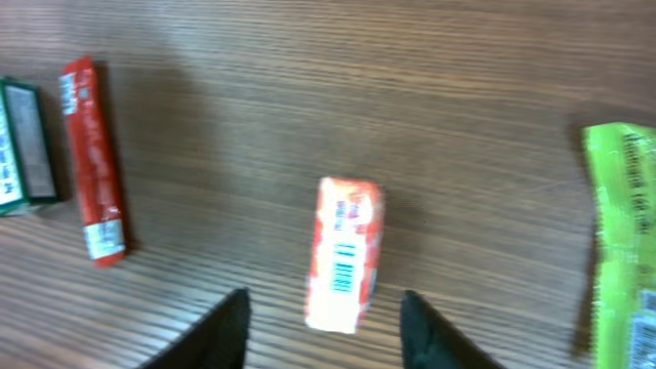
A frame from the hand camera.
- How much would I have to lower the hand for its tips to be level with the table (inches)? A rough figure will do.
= 5
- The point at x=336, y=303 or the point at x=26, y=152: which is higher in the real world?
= point at x=336, y=303
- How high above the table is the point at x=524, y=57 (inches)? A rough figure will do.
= 0
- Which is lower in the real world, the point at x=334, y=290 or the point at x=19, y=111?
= point at x=19, y=111
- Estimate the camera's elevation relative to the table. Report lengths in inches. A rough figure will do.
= 8
